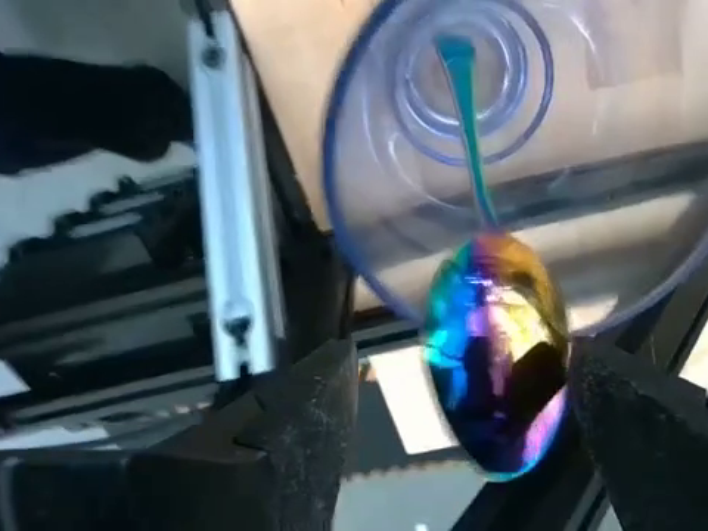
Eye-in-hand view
Please find the distance between the spoon located at [496, 354] and the gripper's fingertips.
=> 1.0 centimetres
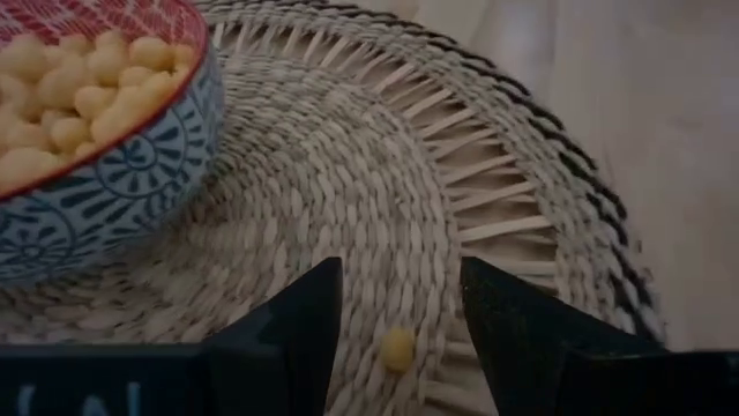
Please find the distance between the single loose yellow cereal puff and the gripper's fingertips.
=> 2.7 centimetres
